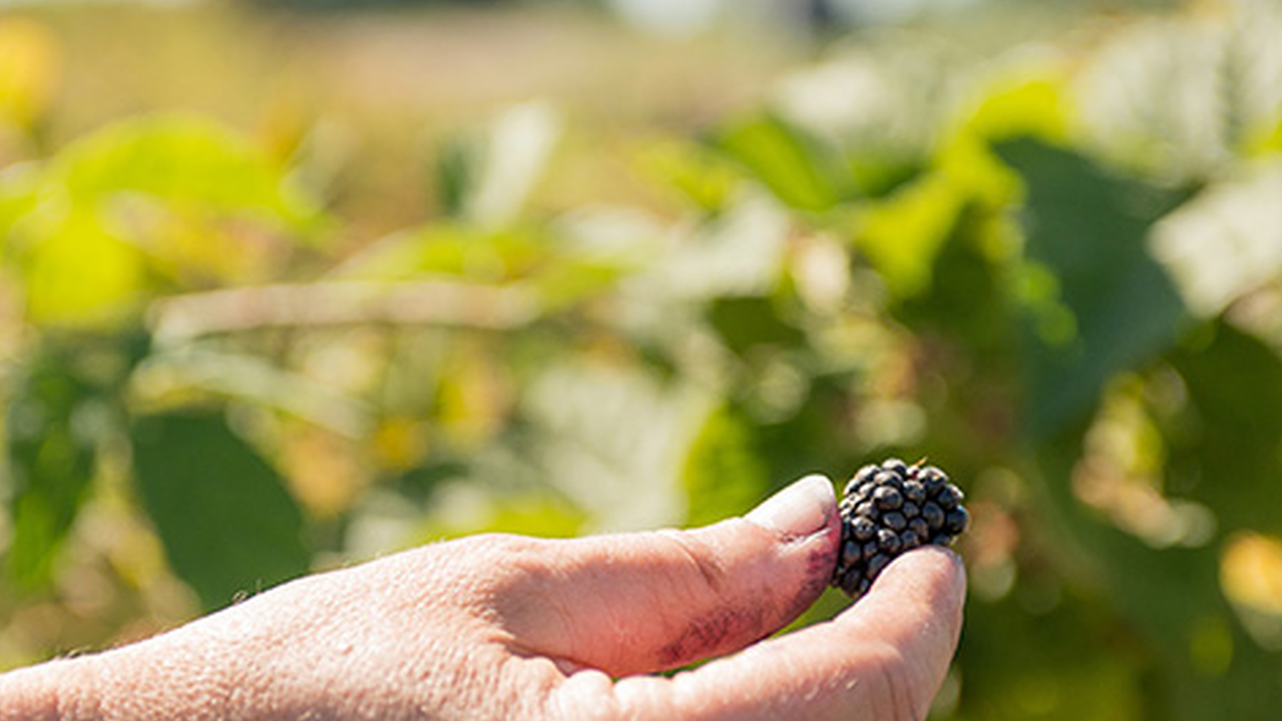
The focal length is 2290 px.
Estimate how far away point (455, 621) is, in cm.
31.1
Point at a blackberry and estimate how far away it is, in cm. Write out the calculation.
Position in the image: (894, 518)
Opposite edges: (836, 564), (948, 477)
Size in pixels = √((948 - 836)² + (564 - 477)²) = 142 px
True size ≈ 2.1 cm
Depth = focal length × true size / size in pixels = 2290 × 2.1 / 142 = 33.9 cm
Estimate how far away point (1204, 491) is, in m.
0.46
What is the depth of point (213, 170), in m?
0.46
